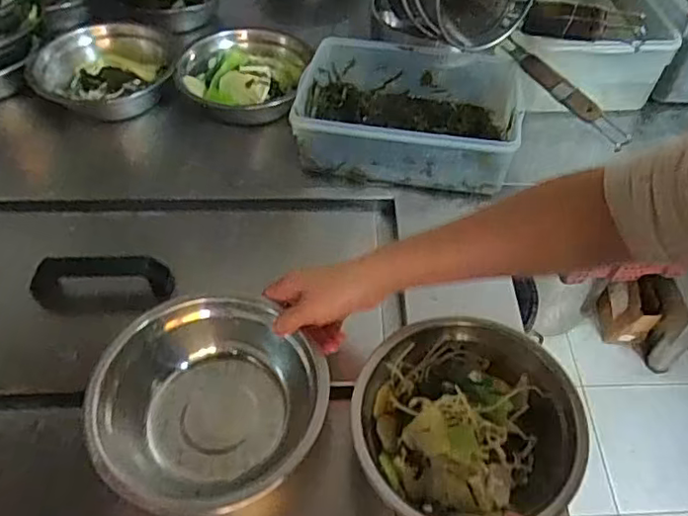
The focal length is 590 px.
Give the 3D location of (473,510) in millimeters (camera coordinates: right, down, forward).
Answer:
(104, 201, 472)

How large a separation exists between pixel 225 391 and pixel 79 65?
552 millimetres

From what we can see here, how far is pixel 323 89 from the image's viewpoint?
0.832 m

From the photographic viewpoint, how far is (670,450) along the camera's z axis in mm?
1405

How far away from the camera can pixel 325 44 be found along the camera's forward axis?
81.5cm

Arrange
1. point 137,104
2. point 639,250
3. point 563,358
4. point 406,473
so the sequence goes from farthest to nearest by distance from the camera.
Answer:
point 563,358
point 137,104
point 406,473
point 639,250

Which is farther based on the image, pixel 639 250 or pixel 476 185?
pixel 476 185

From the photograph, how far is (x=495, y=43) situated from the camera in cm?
78.4

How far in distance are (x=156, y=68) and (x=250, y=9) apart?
0.984 ft

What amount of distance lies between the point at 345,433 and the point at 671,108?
0.700m

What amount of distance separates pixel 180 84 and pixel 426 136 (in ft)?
1.118

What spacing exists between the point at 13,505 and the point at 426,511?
34.8 centimetres

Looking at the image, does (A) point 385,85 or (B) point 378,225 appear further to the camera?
(A) point 385,85

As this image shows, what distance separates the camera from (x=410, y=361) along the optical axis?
0.562 meters

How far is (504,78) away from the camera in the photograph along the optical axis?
0.816 meters

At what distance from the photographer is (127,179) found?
789mm

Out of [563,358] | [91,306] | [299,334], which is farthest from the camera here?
[563,358]

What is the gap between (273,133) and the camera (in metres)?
0.795

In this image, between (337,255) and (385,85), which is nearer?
(337,255)

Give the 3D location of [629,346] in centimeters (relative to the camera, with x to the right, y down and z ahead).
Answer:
(72.2, 22.4, 146.1)

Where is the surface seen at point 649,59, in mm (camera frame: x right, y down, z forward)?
(418, -271, 775)

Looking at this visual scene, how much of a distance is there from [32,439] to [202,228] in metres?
0.285

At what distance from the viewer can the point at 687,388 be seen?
1.417 metres
